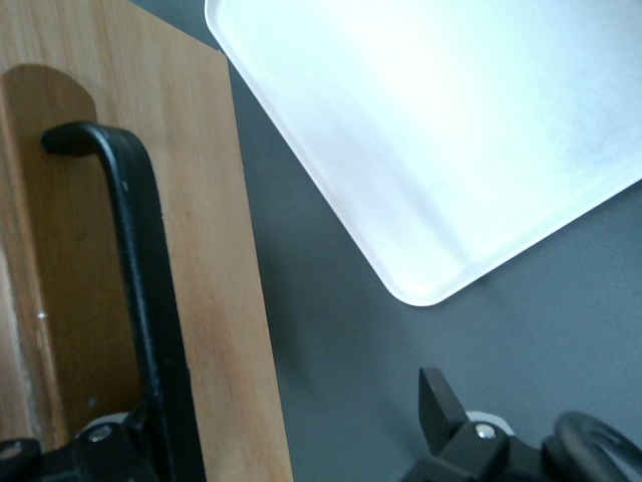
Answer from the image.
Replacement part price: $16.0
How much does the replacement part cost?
$16.0

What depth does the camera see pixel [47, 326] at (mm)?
120 millimetres.

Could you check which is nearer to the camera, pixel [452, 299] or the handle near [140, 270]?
The handle near [140, 270].

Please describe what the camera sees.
A light wooden object with a black handle takes up the left side, and a white tray-like item with rounded corners is at the upper right. Both are seen against a plain grey surface. Black gripper parts with metal screws show along the bottom edge.

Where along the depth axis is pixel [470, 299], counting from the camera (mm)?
327 millimetres.

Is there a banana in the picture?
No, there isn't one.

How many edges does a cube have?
12 edges

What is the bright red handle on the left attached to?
The handle is black, not red, and it appears to be on the wooden piece.

